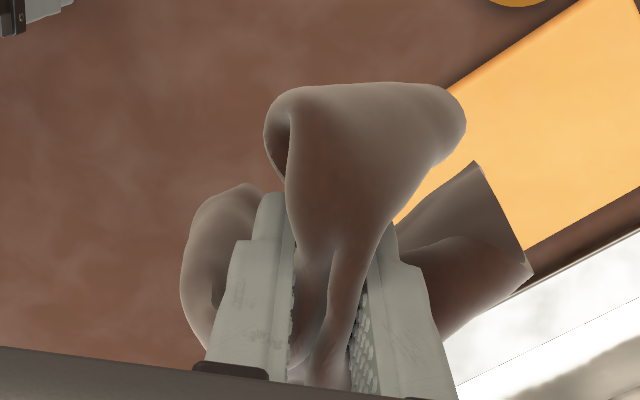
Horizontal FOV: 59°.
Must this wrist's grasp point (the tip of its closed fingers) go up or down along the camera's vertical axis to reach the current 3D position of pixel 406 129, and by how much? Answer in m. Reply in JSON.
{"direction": "up", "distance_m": 0.024}

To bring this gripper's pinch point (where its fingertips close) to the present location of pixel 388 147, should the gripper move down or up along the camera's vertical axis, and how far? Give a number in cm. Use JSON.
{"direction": "up", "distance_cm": 2.0}

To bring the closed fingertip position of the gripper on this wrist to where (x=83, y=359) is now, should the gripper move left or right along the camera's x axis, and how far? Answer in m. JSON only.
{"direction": "left", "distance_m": 0.032}

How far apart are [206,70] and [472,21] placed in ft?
0.569

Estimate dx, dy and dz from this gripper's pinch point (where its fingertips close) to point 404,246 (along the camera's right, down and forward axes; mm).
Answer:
(33, 10, 61)

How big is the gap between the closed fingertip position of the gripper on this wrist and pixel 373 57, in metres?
0.226

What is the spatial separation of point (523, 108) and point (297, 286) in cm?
29.0

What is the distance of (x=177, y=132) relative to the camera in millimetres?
387

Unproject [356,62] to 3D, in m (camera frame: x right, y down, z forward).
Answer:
(0.024, -0.090, 0.366)

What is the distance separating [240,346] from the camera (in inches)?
3.90

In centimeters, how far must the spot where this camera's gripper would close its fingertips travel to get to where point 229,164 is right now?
24.4

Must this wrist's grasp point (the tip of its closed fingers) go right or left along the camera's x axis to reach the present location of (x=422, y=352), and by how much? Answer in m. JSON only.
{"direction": "right", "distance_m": 0.019}

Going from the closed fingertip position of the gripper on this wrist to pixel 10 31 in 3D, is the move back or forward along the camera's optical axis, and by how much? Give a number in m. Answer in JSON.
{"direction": "forward", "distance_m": 0.098}

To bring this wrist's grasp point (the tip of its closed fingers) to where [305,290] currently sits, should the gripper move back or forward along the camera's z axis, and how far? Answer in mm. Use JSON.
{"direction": "back", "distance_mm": 38}

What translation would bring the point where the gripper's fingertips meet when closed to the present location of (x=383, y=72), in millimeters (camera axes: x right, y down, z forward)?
(41, -92, 204)

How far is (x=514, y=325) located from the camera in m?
0.446

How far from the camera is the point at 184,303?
173mm

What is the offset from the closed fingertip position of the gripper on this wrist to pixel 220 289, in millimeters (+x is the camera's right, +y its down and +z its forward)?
(-33, 20, 17)

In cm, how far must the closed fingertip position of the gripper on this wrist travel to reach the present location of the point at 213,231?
6.4

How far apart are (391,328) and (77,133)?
1.111 feet
